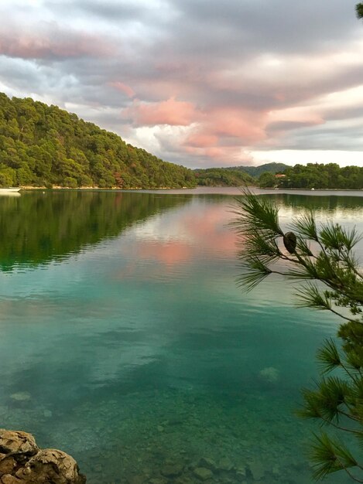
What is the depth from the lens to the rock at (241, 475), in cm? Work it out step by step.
Opposite edges: (240, 467), (241, 483)
True size parallel to the image plane ≈ 36.5 cm
Apparent size = √((241 - 240)² + (483 - 467)²) = 16 px
Focal length ≈ 370 px
Distance = focal length × true size / apparent size = 370 × 36.5 / 16 = 844.1 cm
